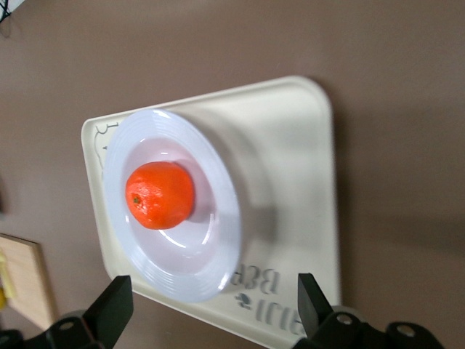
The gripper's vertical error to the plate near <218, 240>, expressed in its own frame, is 2.8 cm down.
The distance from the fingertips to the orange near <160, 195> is 14.1 cm.
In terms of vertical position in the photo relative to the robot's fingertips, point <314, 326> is further down.
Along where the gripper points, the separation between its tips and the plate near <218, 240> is 14.4 cm.
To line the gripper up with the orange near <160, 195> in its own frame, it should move 6.3 cm left and 2.6 cm up.
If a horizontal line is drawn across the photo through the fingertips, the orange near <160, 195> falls above it.
